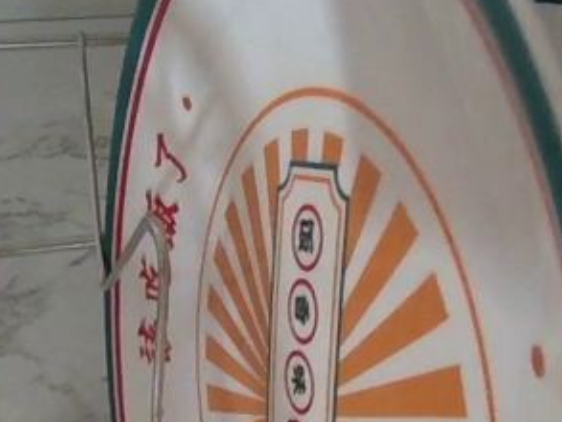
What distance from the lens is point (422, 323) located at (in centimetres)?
8.7

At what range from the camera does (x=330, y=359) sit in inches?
4.39

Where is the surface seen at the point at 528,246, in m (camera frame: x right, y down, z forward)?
(0.022, 0.003, 0.066)

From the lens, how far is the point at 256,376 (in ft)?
0.452

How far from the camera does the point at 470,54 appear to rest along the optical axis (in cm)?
7.1

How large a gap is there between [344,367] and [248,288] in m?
0.034

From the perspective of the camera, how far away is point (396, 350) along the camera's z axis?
94mm

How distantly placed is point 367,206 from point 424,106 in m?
0.020

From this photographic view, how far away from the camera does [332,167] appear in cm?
10.6

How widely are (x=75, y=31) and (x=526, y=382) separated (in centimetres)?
22.0

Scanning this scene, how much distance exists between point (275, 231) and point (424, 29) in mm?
54

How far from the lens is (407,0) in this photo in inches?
3.23

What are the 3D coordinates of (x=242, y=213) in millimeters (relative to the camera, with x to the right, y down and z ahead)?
(-7, 1, 137)

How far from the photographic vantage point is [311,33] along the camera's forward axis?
4.18 inches

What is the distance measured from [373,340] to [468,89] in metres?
0.040

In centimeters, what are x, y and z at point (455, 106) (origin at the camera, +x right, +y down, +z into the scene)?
(1.8, -1.0, 7.6)

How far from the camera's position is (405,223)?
0.090 meters
